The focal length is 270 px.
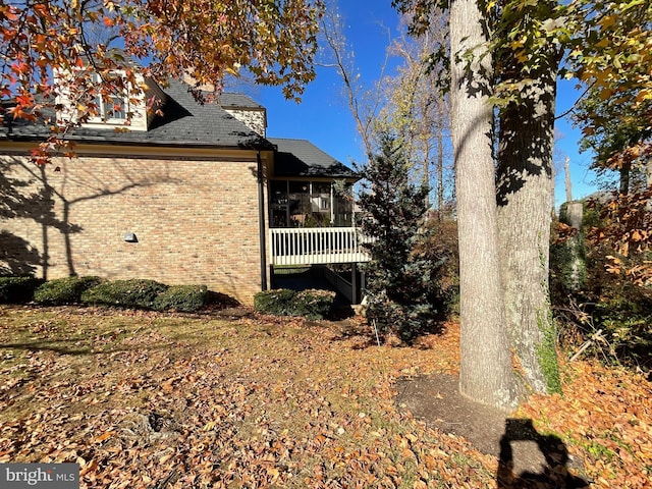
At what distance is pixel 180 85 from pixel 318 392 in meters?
12.8

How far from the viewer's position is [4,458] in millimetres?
2367

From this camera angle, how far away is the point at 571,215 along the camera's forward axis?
7.10m

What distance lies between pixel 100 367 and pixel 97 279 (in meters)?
5.21

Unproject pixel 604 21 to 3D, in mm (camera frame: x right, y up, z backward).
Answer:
(2726, 2178, -2643)

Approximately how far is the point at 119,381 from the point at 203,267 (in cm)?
544

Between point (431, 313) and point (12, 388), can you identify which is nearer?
point (12, 388)

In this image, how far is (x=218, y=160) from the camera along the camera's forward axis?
8859 millimetres

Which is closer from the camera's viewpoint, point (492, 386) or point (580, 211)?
point (492, 386)

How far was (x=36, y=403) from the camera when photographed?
315cm

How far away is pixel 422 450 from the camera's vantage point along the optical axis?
9.00ft

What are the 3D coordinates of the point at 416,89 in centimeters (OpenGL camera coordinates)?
(465, 802, -1394)

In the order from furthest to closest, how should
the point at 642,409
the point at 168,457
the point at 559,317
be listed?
the point at 559,317
the point at 642,409
the point at 168,457

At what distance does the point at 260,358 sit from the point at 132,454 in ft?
8.08

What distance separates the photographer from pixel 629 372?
466cm

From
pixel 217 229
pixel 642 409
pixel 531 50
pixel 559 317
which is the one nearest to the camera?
pixel 531 50

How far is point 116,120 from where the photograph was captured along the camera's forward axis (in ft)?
27.8

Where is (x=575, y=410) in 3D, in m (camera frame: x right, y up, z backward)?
(3.20, -2.13, -3.47)

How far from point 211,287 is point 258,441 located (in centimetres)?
694

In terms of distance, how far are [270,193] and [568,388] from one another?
9.97 metres

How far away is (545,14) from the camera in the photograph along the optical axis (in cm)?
285

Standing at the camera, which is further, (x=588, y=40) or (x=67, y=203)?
(x=67, y=203)

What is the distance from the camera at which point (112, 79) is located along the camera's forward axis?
422 centimetres
